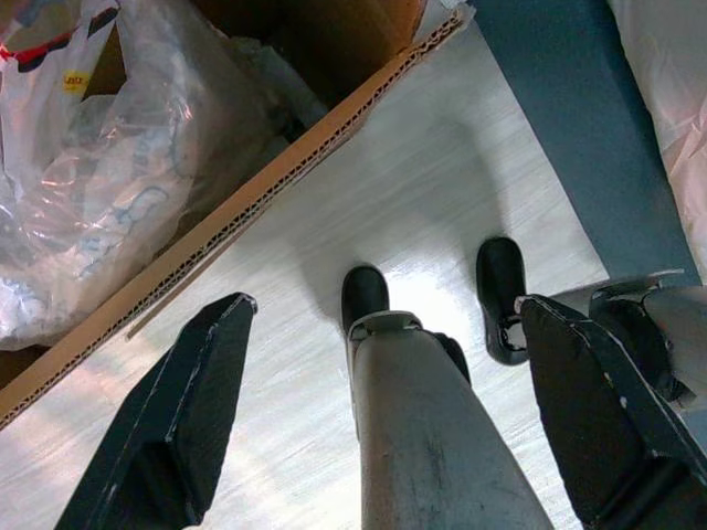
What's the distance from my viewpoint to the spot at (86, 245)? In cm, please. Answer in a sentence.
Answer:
The distance from the camera to the spot at (86, 245) is 30.5 cm.
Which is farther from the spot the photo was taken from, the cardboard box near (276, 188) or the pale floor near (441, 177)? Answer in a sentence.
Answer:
Between the cardboard box near (276, 188) and the pale floor near (441, 177), the one lying at greater depth is the pale floor.
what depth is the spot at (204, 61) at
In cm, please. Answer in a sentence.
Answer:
The range from the camera to the spot at (204, 61) is 33.3 cm.
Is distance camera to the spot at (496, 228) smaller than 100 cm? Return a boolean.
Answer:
True
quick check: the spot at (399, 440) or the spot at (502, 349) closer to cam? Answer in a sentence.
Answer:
Between the spot at (399, 440) and the spot at (502, 349), the one more in the foreground is the spot at (399, 440).
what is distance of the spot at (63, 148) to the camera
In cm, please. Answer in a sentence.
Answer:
Looking through the camera, the spot at (63, 148) is about 29.4 cm away.
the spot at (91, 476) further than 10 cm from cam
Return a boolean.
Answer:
False
